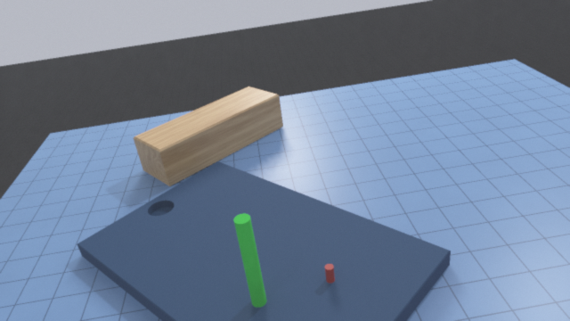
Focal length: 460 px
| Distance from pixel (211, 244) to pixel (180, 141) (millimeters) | 107 |
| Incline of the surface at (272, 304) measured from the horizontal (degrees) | 0 |
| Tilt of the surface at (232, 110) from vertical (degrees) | 89 |
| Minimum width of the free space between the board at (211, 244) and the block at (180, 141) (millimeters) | 15 |
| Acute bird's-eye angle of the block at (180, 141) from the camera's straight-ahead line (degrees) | 50 |
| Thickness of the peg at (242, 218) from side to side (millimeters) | 7 |
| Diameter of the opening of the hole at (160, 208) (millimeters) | 18 |
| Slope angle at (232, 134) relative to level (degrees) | 90 |
